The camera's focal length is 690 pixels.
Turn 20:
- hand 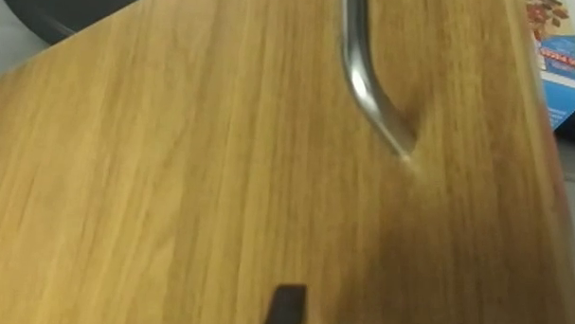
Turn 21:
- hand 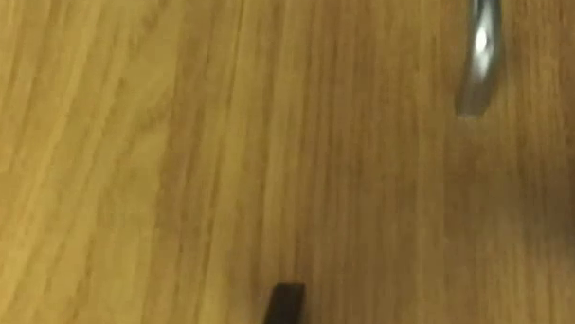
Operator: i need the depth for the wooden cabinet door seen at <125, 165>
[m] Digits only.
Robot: 0.171
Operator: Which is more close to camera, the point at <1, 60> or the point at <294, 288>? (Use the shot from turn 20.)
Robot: point at <294, 288>
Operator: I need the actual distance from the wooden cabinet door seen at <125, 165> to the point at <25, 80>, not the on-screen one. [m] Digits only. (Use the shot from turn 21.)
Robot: 0.033
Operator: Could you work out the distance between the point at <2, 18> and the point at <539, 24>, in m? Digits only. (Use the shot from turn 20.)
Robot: 0.678
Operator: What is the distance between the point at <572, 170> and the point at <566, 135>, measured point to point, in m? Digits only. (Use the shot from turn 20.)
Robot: 0.057
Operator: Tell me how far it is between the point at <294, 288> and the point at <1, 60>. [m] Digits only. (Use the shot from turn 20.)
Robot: 0.878
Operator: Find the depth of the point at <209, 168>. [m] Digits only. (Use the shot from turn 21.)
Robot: 0.173
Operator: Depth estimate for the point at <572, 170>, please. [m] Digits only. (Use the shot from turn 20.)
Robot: 1.074
